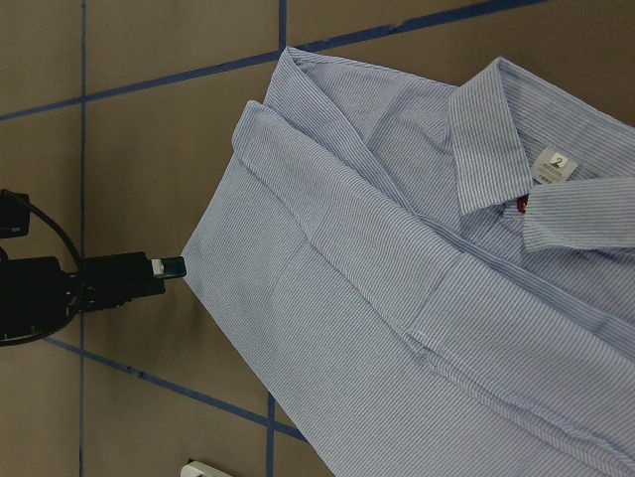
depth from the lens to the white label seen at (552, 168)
33 centimeters

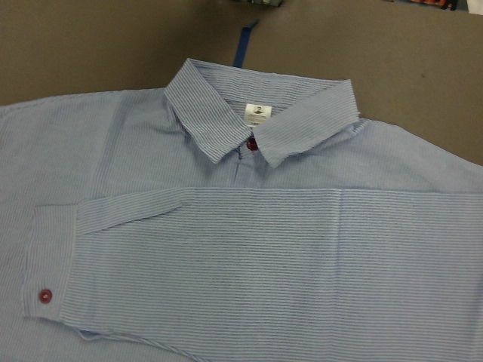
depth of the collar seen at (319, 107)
34 centimeters

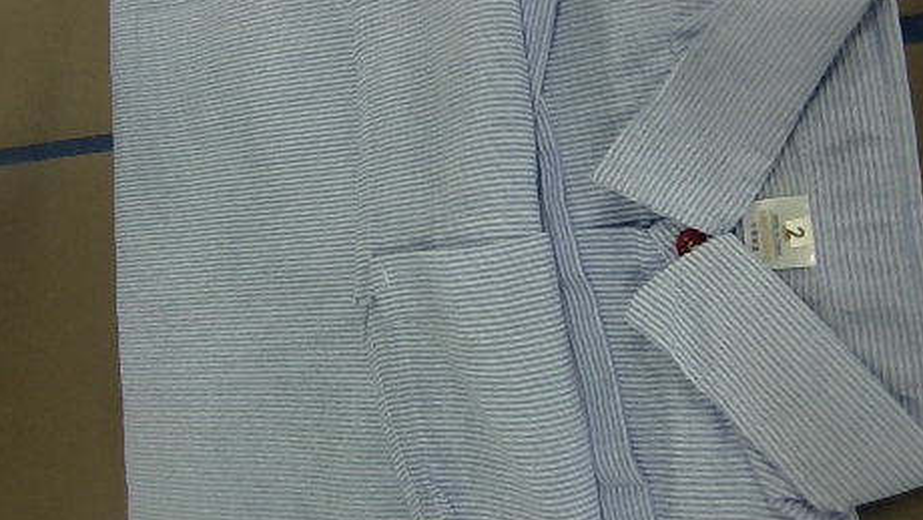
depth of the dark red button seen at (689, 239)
35 centimeters

